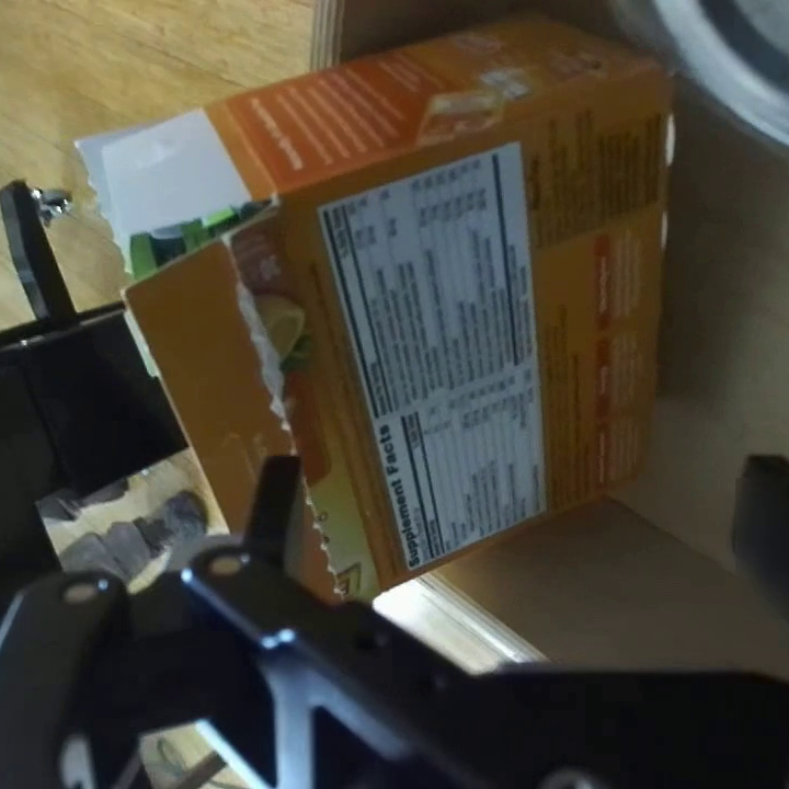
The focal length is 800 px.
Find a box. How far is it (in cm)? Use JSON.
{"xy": [388, 220], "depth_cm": 18.1}
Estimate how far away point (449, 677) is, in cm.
8.6
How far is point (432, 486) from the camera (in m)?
0.23
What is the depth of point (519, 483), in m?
0.25
